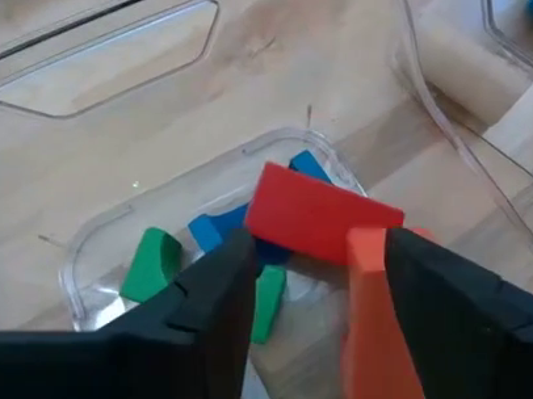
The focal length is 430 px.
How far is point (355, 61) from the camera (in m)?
0.243
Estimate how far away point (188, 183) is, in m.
0.219
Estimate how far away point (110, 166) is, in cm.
22.3
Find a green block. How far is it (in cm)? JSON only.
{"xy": [155, 263], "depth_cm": 17.6}
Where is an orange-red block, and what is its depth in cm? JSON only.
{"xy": [305, 211], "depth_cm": 15.4}
